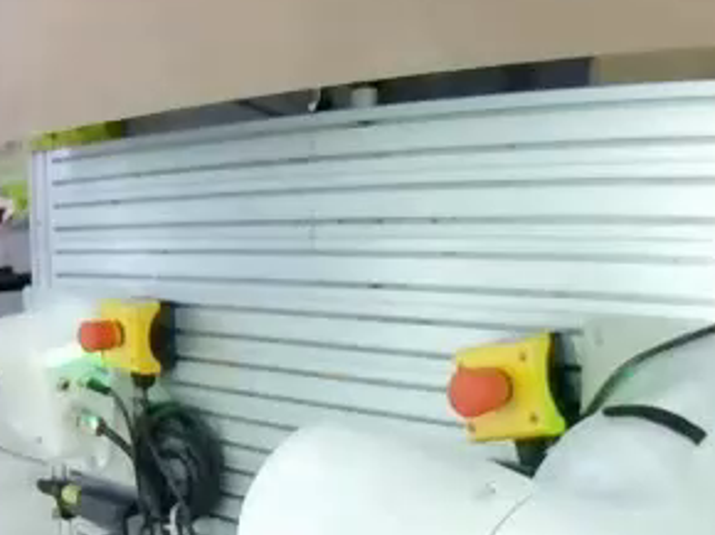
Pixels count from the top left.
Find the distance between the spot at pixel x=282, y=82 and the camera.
25.8 in from the camera.

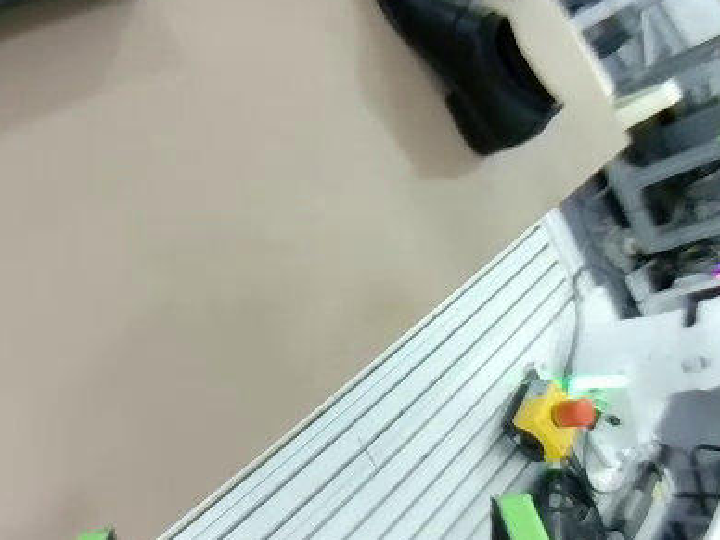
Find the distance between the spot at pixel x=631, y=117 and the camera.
52.2 in from the camera.

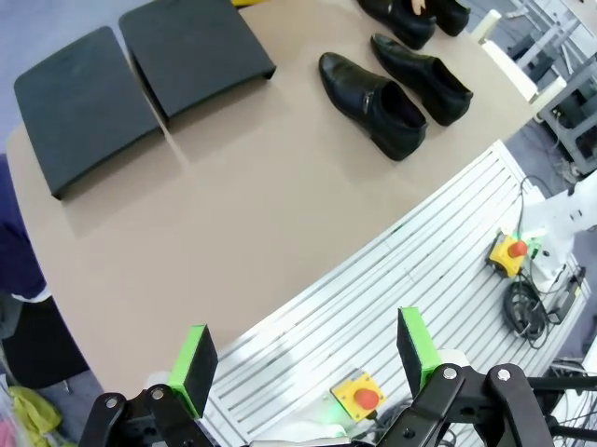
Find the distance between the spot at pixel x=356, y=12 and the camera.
28.7 in from the camera.

